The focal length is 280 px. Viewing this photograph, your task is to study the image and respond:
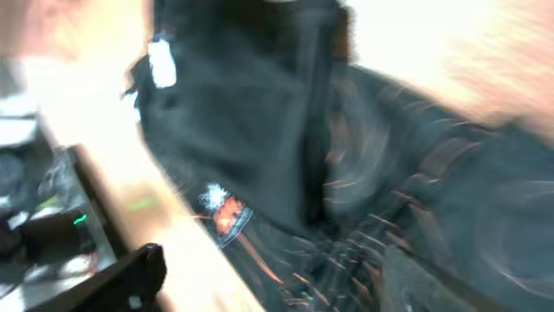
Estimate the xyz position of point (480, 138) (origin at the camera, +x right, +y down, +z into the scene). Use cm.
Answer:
(9.1, -0.7, 12.2)

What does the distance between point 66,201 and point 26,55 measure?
0.34 m

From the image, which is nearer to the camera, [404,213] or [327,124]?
[404,213]

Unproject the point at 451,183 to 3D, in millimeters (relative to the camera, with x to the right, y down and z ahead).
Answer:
(77, 12, 121)

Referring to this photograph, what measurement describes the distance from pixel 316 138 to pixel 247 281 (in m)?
0.14

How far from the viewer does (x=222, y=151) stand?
0.690 ft

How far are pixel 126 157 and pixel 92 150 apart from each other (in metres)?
0.10

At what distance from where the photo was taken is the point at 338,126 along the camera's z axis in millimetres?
153

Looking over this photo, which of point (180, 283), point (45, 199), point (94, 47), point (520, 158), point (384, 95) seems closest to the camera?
point (520, 158)

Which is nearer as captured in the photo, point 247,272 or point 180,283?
point 247,272

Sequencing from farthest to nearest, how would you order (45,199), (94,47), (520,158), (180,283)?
(45,199) > (94,47) > (180,283) > (520,158)

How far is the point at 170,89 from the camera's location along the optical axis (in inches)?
9.76

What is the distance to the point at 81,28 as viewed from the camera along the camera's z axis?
14.91 inches

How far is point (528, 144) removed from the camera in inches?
4.47

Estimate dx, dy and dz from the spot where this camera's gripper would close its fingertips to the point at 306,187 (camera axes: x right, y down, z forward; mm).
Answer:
(18, -17, 57)

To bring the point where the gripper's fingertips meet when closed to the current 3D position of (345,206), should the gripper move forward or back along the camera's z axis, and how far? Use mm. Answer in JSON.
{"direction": "forward", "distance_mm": 54}

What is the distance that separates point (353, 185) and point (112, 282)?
11.6 centimetres

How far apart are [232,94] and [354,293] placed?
0.14 metres

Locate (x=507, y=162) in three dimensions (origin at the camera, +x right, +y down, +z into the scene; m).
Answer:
(0.095, 0.003, 0.114)

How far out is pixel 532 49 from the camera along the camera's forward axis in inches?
4.65

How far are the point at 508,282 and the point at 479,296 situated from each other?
0.245 feet

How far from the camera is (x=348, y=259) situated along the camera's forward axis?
0.436ft

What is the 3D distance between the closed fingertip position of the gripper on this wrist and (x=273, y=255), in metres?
0.12

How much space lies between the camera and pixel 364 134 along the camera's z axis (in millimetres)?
147

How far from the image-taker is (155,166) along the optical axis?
29.5 centimetres

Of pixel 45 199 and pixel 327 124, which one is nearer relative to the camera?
pixel 327 124

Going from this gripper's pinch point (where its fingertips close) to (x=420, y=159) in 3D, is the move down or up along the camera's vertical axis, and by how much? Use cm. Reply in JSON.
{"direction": "up", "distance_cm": 3.3}
